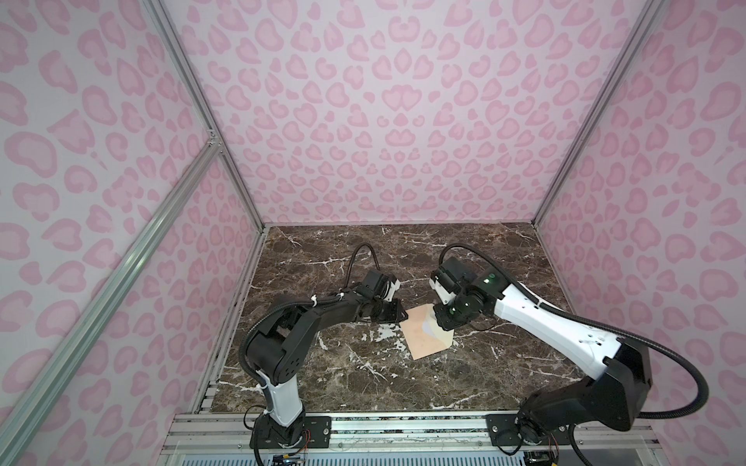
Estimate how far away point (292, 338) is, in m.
0.489
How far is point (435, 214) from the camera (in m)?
1.247
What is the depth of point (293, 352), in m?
0.481
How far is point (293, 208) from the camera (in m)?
1.208
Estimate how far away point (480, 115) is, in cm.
93.5
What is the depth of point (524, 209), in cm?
122.3
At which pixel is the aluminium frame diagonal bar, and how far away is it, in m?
(201, 162), 0.854 m
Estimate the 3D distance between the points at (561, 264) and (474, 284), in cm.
76.9
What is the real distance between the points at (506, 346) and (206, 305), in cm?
94.9
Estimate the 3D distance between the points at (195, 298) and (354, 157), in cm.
68.5
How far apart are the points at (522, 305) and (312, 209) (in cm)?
92.8
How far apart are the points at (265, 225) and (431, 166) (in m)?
0.746
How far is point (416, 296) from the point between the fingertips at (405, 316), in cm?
11.4
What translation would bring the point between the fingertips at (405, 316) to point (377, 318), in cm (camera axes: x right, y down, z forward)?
-8.7, -1.9, -10.4
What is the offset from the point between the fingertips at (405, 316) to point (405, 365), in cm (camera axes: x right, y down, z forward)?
-0.5, 13.1, -5.5
